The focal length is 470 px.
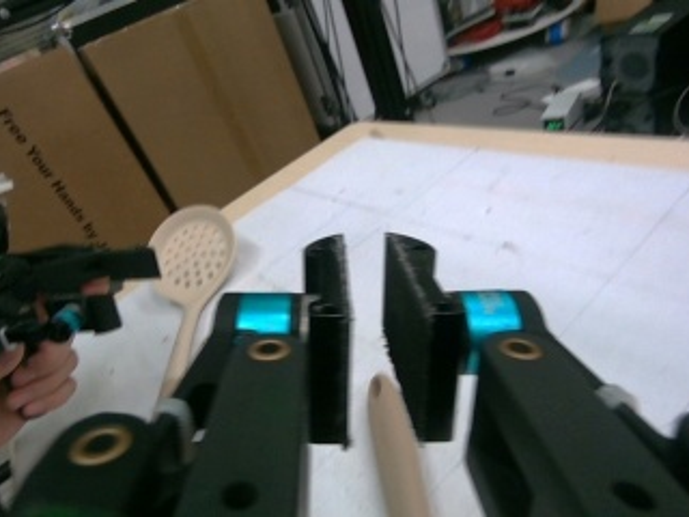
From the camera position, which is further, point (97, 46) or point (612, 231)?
point (97, 46)

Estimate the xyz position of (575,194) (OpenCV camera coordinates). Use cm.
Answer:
(18.3, -5.0, 38.2)

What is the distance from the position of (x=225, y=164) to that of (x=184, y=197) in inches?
8.39

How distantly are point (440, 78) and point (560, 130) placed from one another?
117.8 centimetres

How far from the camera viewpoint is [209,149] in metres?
1.862

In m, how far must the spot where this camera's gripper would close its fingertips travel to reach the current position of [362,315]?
0.242

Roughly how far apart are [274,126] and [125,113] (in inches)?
23.34

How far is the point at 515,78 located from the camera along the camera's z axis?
7.615ft

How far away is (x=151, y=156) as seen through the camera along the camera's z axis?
1.771 metres

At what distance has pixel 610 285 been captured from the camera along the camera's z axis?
0.296 meters

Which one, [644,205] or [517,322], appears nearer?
[517,322]

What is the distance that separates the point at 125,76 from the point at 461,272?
174.0cm

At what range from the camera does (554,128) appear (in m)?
1.579

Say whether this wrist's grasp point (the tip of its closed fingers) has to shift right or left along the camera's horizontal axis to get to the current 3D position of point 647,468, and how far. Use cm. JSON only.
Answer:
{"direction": "right", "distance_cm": 2.7}

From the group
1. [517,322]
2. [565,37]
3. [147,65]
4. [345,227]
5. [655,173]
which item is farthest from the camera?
[565,37]

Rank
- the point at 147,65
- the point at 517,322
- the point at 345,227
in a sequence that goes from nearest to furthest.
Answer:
the point at 517,322, the point at 345,227, the point at 147,65

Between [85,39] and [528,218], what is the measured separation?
1.915 metres

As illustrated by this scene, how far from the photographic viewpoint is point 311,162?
65.8 centimetres

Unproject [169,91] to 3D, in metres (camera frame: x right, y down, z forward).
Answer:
(-0.671, -0.638, 1.747)

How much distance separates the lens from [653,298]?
0.914 ft

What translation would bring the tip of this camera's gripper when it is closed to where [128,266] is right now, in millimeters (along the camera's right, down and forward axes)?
(-154, -1, 207)

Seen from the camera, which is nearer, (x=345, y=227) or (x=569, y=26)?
(x=345, y=227)

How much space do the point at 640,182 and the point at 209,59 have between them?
176.1 cm

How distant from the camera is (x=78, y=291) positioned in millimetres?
314

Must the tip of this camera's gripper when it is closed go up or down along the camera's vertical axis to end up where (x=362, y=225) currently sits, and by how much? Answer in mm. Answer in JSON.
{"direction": "up", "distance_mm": 39}

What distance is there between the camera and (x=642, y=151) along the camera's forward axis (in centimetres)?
39.9

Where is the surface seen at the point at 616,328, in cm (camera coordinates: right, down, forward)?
(15.2, 3.9, 27.1)
